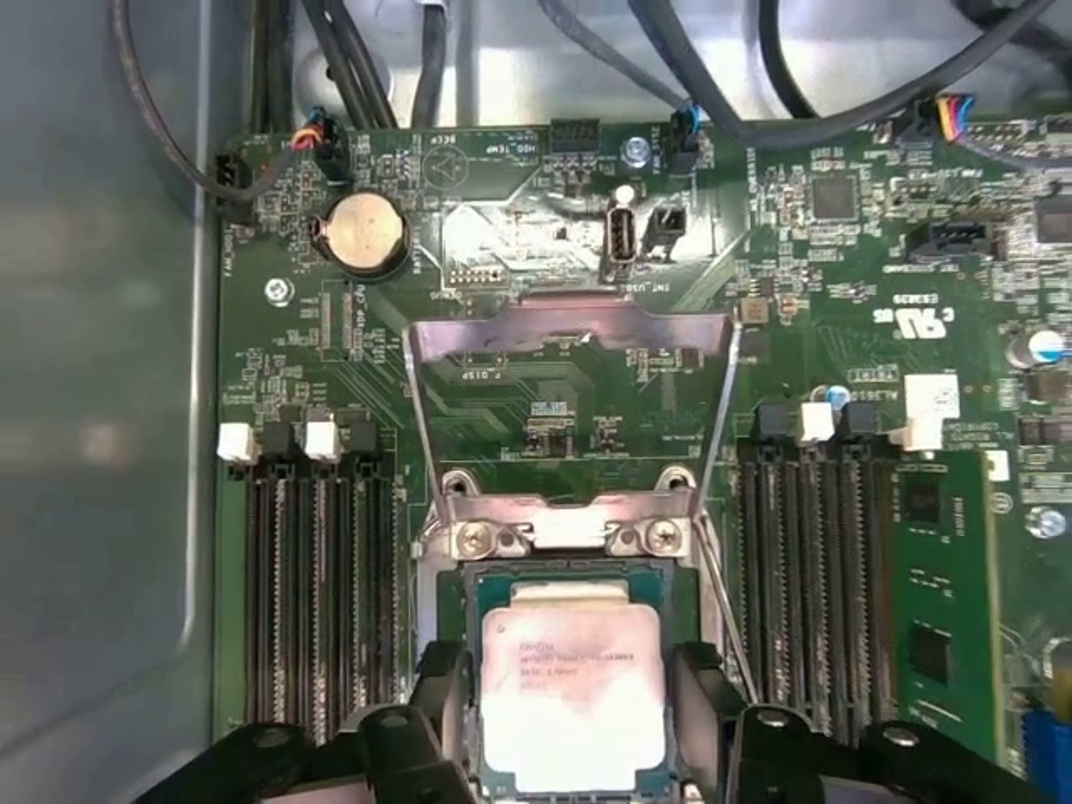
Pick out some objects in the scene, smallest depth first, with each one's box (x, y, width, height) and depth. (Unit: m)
1. black cable: [628, 0, 427, 149]; 0.135 m
2. green motherboard: [216, 121, 856, 646]; 0.159 m
3. black memory slot: [839, 454, 30, 290]; 0.162 m
4. black memory slot: [821, 461, 30, 283]; 0.163 m
5. black memory slot: [759, 452, 30, 253]; 0.163 m
6. black memory slot: [799, 452, 32, 280]; 0.164 m
7. black memory slot: [782, 461, 29, 249]; 0.164 m
8. black memory slot: [256, 477, 24, 243]; 0.165 m
9. black memory slot: [740, 461, 30, 239]; 0.165 m
10. black memory slot: [245, 474, 23, 248]; 0.166 m
11. black memory slot: [288, 474, 29, 261]; 0.166 m
12. black cable: [757, 0, 60, 119]; 0.181 m
13. black cable: [302, 0, 72, 129]; 0.188 m
14. black cable: [327, 0, 72, 129]; 0.189 m
15. black cable: [410, 5, 37, 124]; 0.190 m
16. black cable: [538, 0, 150, 109]; 0.192 m
17. black cable: [266, 0, 29, 132]; 0.194 m

